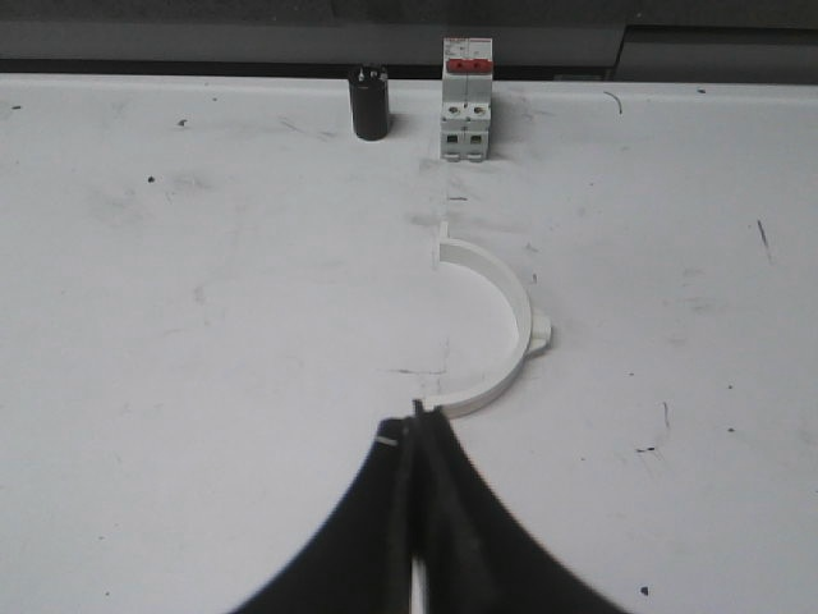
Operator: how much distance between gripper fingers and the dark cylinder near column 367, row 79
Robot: 0.392 metres.
